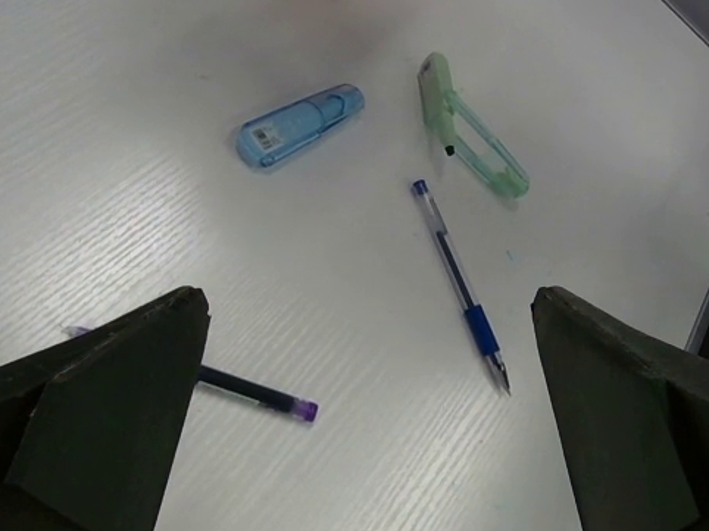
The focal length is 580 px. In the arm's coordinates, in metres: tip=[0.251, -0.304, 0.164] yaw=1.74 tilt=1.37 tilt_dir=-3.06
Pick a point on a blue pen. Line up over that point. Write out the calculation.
Blue pen: pixel (472, 311)
Where the gripper would land: (262, 398)
Error right in the picture: about 0.117 m
Error up in the picture: about 0.058 m
Picture right, in the arm's axes = (cos(yaw), sin(yaw)) = (cos(1.74), sin(1.74)) = (-0.168, 0.986)
Picture up, in the arm's axes = (-sin(yaw), cos(yaw)) = (-0.986, -0.168)
Move = error right * picture right + error up * picture up = 0.117 * (-0.168, 0.986) + 0.058 * (-0.986, -0.168) = (-0.077, 0.106) m
New position = tip + move = (0.251, -0.304) + (-0.077, 0.106) = (0.174, -0.198) m
Distance to move = sqrt((-0.077)^2 + 0.106^2) = 0.131 m
Already lined up (within 0.02 m)? 0.131 >= 0.02, so no
